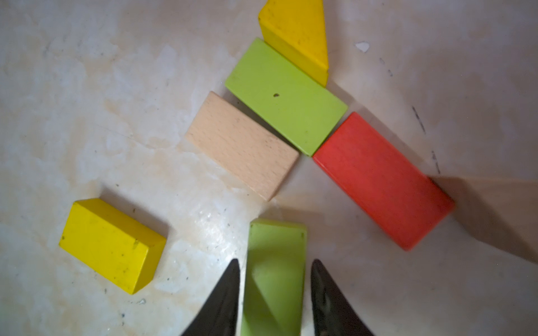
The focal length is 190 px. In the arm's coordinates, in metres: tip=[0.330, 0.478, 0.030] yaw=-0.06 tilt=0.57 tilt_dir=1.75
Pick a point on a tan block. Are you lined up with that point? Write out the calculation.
Tan block: at (241, 146)
Going straight down, the gripper lands at: (271, 273)
Gap right in the picture ≈ -0.016 m
Gap up in the picture ≈ 0.061 m
Picture right, in the arm's axes = (cos(yaw), sin(yaw)) = (cos(-0.06), sin(-0.06)) = (0.998, -0.060)
Picture up, in the arm's axes = (-sin(yaw), cos(yaw)) = (0.060, 0.998)
Move = gap right · picture right + gap up · picture up = -0.016 · (0.998, -0.060) + 0.061 · (0.060, 0.998) = (-0.012, 0.062) m
Target = tip + move = (0.330, 0.478) + (-0.012, 0.062) = (0.318, 0.540) m
Distance to move = √((-0.012)² + 0.062²) = 0.063 m
Lined up (within 0.02 m)? 0.063 ≥ 0.02, so no
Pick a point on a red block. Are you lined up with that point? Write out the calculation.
Red block: at (381, 177)
Going straight down, the gripper lands at: (271, 273)
Gap right in the picture ≈ 0.053 m
Gap up in the picture ≈ 0.045 m
Picture right, in the arm's axes = (cos(yaw), sin(yaw)) = (cos(-0.06), sin(-0.06)) = (0.998, -0.060)
Picture up, in the arm's axes = (-sin(yaw), cos(yaw)) = (0.060, 0.998)
Move = gap right · picture right + gap up · picture up = 0.053 · (0.998, -0.060) + 0.045 · (0.060, 0.998) = (0.056, 0.042) m
Target = tip + move = (0.330, 0.478) + (0.056, 0.042) = (0.386, 0.520) m
Distance to move = √(0.056² + 0.042²) = 0.070 m
Lined up (within 0.02 m)? 0.070 ≥ 0.02, so no
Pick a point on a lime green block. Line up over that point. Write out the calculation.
Lime green block: at (285, 96)
Going straight down, the gripper lands at: (271, 273)
Gap right in the picture ≈ 0.008 m
Gap up in the picture ≈ 0.085 m
Picture right, in the arm's axes = (cos(yaw), sin(yaw)) = (cos(-0.06), sin(-0.06)) = (0.998, -0.060)
Picture up, in the arm's axes = (-sin(yaw), cos(yaw)) = (0.060, 0.998)
Move = gap right · picture right + gap up · picture up = 0.008 · (0.998, -0.060) + 0.085 · (0.060, 0.998) = (0.013, 0.084) m
Target = tip + move = (0.330, 0.478) + (0.013, 0.084) = (0.343, 0.562) m
Distance to move = √(0.013² + 0.084²) = 0.085 m
Lined up already (within 0.02 m)? 0.085 ≥ 0.02, so no
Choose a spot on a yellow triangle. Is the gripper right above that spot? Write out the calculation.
Yellow triangle: at (296, 37)
Going straight down, the gripper lands at: (271, 273)
Gap right in the picture ≈ 0.014 m
Gap up in the picture ≈ 0.102 m
Picture right, in the arm's axes = (cos(yaw), sin(yaw)) = (cos(-0.06), sin(-0.06)) = (0.998, -0.060)
Picture up, in the arm's axes = (-sin(yaw), cos(yaw)) = (0.060, 0.998)
Move = gap right · picture right + gap up · picture up = 0.014 · (0.998, -0.060) + 0.102 · (0.060, 0.998) = (0.020, 0.101) m
Target = tip + move = (0.330, 0.478) + (0.020, 0.101) = (0.350, 0.579) m
Distance to move = √(0.020² + 0.101²) = 0.103 m
Lined up (within 0.02 m)? 0.103 ≥ 0.02, so no
